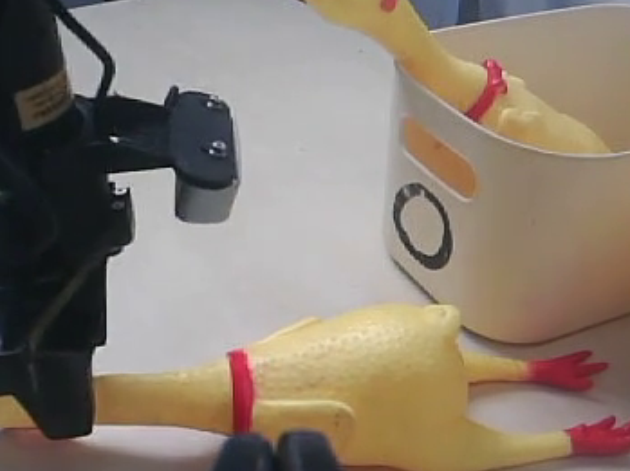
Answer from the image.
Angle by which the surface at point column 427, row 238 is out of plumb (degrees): 4°
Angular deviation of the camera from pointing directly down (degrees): 56°
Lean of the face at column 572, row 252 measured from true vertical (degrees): 7°
